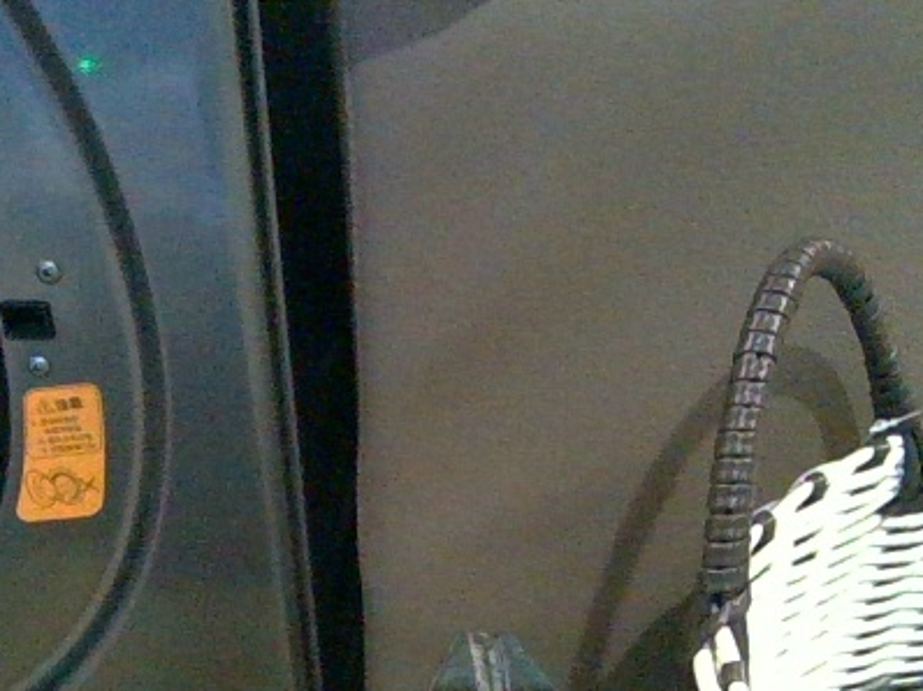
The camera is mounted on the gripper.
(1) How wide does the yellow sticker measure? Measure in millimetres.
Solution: Around 34mm
